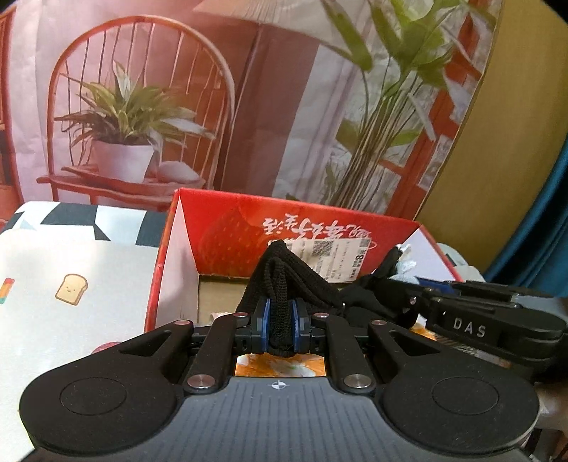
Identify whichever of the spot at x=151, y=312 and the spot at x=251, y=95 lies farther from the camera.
the spot at x=251, y=95
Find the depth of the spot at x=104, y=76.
around 13.4 inches
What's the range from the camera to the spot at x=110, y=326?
around 9.3 inches
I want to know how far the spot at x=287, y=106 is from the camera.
around 17.7 inches
